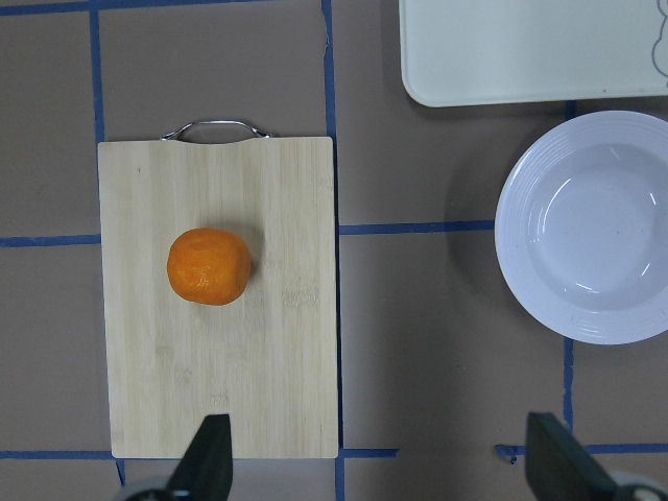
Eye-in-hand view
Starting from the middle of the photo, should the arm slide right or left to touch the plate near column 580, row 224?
right
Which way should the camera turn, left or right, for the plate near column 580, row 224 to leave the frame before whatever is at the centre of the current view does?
left
